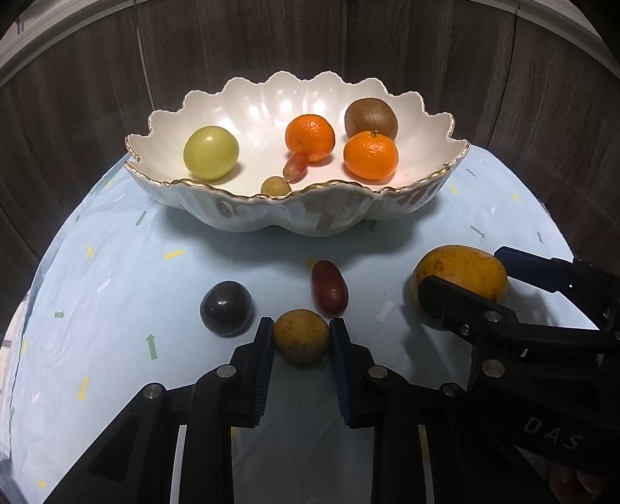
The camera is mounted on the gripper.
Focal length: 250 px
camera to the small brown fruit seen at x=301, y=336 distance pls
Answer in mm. 103 mm
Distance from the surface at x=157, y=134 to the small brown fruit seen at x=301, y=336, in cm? 21.9 cm
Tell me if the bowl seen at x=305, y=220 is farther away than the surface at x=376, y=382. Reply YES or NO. YES
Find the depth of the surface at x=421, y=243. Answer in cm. 16.9 cm
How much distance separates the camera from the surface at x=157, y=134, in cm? 18.3 cm
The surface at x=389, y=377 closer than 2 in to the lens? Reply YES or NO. NO
